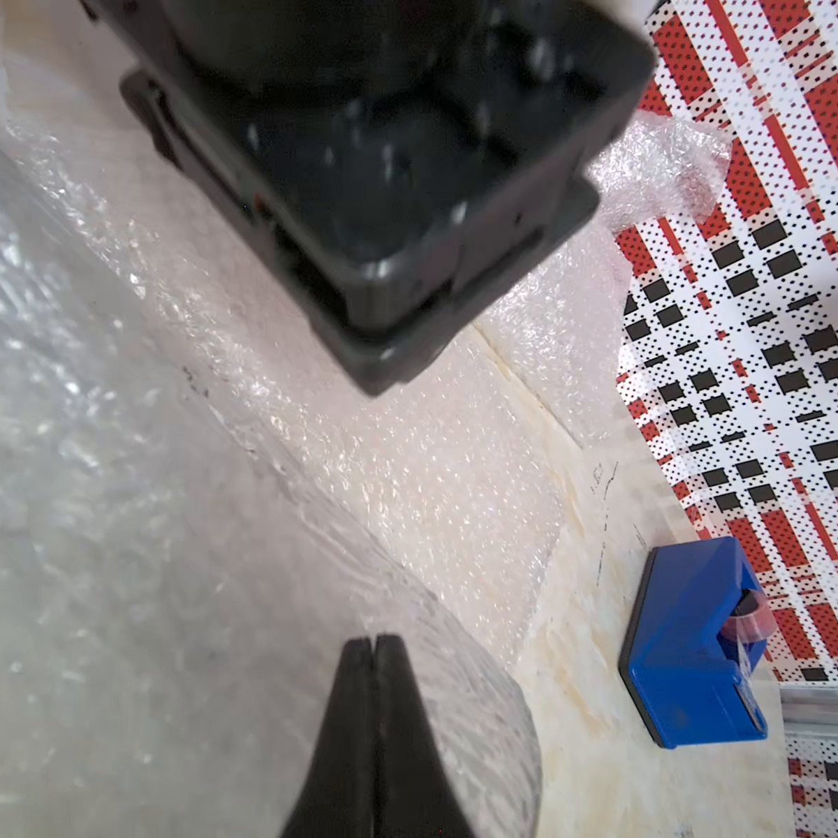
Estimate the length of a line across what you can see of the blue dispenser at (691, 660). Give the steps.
Physical span ≈ 14.6 cm
Edge pixels: (686, 543), (695, 744)
Apparent span = √((695 − 686)² + (744 − 543)²) = 201 px
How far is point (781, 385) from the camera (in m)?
0.482
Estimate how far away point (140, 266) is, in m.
0.188
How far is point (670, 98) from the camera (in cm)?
43.7
